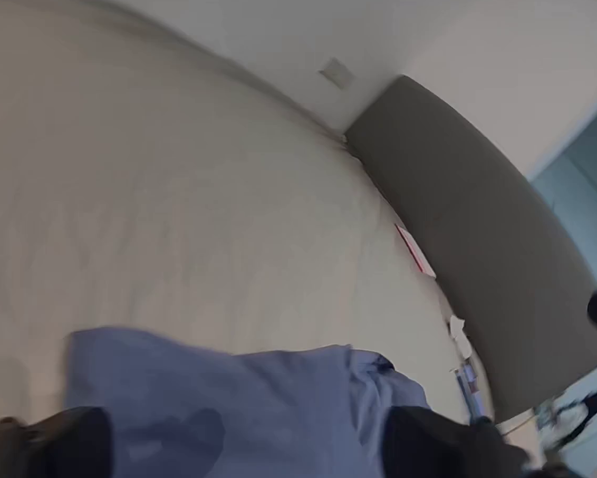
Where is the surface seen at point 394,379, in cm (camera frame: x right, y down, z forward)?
(13.5, 18.1, 36.1)

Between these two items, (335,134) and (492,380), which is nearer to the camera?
(492,380)

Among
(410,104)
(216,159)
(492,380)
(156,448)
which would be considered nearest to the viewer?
(156,448)

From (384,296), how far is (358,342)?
199 millimetres

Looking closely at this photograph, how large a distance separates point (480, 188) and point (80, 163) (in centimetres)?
118.9

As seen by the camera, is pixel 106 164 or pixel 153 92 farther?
pixel 153 92

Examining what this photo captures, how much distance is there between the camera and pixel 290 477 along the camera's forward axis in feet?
0.627

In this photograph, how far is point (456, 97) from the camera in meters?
1.211

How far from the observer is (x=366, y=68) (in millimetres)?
1362

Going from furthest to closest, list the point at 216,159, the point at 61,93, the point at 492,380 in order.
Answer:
the point at 492,380
the point at 216,159
the point at 61,93

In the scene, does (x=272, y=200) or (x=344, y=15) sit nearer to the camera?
(x=272, y=200)

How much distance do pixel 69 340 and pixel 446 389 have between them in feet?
2.235

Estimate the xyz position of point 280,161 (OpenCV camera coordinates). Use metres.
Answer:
(-0.035, -0.169, 0.643)

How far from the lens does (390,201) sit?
1285 millimetres

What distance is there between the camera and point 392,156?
4.356 ft

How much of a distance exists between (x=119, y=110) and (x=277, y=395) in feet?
1.401

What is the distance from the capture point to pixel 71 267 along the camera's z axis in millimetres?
181

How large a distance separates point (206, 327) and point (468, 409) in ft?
2.296

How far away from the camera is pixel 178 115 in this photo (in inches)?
18.41

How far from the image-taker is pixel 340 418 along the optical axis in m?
0.267

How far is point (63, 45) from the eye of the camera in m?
0.380

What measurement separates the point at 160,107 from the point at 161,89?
88 mm

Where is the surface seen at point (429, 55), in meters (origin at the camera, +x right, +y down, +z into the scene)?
(0.725, -0.983, 1.343)
